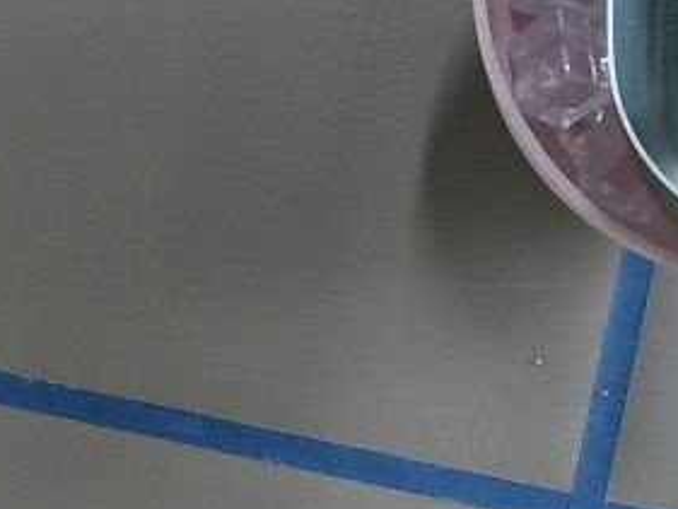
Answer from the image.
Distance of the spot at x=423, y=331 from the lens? approx. 33.0 cm
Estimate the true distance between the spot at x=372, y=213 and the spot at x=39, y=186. approx. 10.1 cm
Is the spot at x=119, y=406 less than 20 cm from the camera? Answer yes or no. no
